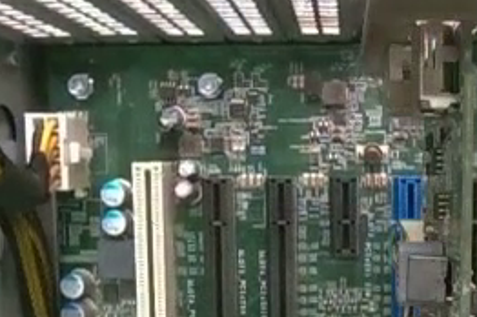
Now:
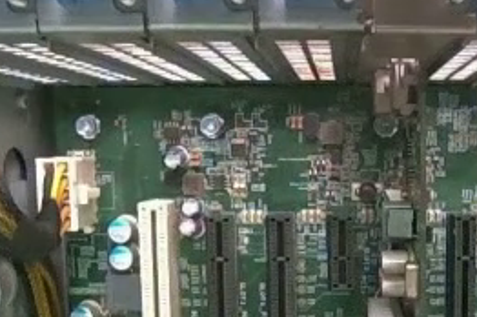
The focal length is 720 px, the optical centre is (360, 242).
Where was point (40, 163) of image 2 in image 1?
[30, 118]
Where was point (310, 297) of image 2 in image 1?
[312, 266]
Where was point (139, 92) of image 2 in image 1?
[134, 50]
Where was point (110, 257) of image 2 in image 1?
[102, 222]
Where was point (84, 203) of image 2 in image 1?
[75, 161]
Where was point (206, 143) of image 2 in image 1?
[204, 103]
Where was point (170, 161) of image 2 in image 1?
[166, 120]
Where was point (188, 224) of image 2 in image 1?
[184, 186]
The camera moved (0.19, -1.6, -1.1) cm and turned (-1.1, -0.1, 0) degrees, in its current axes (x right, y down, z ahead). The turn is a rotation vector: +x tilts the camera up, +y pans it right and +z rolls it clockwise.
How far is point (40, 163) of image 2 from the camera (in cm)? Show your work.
Match in image 1: (30, 118)
Lens distortion: small
With the camera's turn undone = (30, 118) rotated by (1.1, 0.1, 0) degrees = (30, 104)
Shift in y = 104 − 163 = -59 px
Pixels from centre = 104 − 242 = -138 px
Depth = (focal length × move down − pixels from centre × move ahead) ÷ shift = (720 × (-1.6) − (-138) × (-1.1)) ÷ (-59) = (-1152 − 151.8) ÷ (-59) = -1303.8 ÷ (-59) = 22.1 cm
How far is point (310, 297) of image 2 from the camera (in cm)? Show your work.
Match in image 1: (312, 266)
Lens distortion: small
With the camera's turn undone = (312, 266) rotated by (1.1, 0.1, 0) degrees = (313, 252)
Shift in y = 252 − 297 = -45 px
Pixels from centre = 252 − 242 = 10 px
Depth = (focal length × move down − pixels from centre × move ahead) ÷ shift = (720 × (-1.6) − 10 × (-1.1)) ÷ (-45) = (-1152 − (-11)) ÷ (-45) = -1141 ÷ (-45) = 25.4 cm
